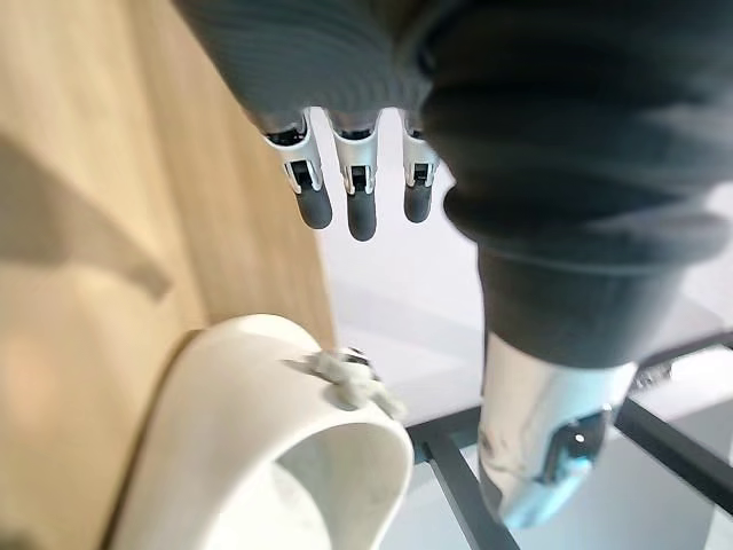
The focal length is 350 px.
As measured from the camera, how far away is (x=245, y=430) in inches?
3.63

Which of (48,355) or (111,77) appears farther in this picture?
(111,77)

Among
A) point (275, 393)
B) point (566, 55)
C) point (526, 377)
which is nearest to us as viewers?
point (566, 55)

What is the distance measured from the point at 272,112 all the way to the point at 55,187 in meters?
0.07

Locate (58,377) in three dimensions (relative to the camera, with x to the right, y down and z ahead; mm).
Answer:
(-78, 23, 84)

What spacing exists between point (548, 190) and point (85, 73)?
0.14 meters

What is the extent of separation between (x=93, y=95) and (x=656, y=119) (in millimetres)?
151

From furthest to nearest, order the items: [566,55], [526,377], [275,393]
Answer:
[275,393] > [526,377] > [566,55]

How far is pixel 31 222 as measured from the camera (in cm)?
8.4

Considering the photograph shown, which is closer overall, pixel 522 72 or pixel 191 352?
pixel 522 72

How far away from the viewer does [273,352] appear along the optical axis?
118 millimetres

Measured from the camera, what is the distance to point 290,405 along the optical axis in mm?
96

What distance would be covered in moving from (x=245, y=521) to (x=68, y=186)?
0.14 metres

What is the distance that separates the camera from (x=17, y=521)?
0.223 feet

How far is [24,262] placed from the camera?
0.08 m

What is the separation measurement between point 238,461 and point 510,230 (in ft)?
0.28

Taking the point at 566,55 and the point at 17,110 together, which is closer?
the point at 566,55

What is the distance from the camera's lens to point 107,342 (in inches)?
3.89

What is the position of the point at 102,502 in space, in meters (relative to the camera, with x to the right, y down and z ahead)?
(-0.074, 0.059, 0.091)

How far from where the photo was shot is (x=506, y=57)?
0.04 metres

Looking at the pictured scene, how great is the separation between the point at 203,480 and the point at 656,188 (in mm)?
113

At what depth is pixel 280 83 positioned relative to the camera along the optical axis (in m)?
0.06

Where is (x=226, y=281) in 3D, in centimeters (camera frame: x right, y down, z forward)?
(-6.8, -0.1, 15.5)
